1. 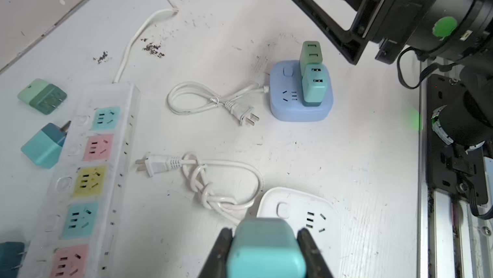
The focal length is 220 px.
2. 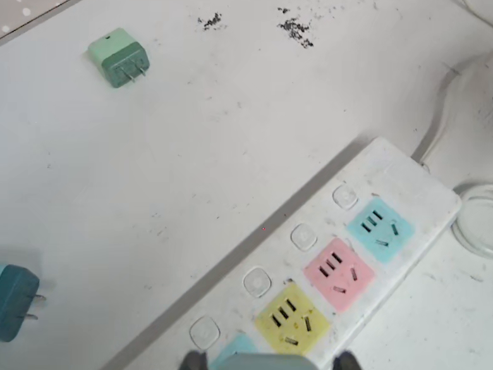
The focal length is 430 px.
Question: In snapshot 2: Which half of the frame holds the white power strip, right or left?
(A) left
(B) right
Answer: B

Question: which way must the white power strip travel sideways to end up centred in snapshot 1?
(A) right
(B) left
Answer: A

